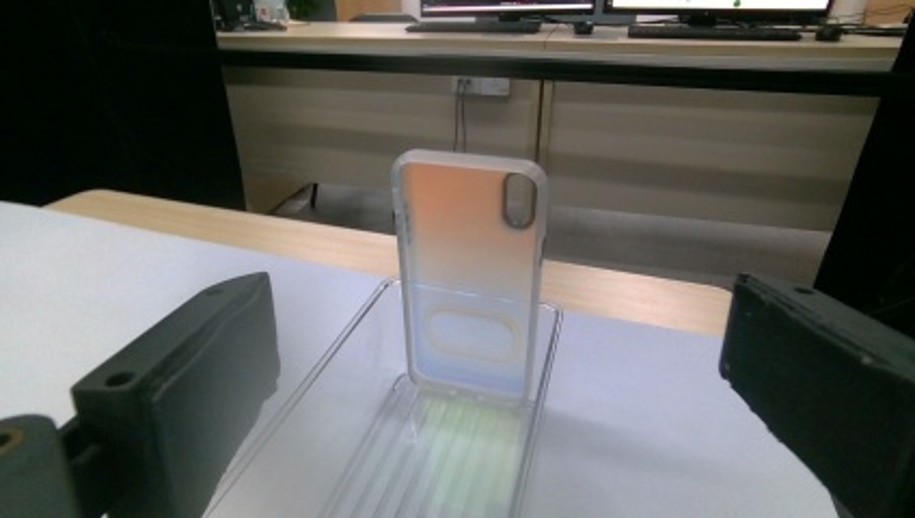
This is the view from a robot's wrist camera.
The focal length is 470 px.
grip width for the phone case:
73 millimeters.
closest to lens, the wall socket or the phone case:
The phone case.
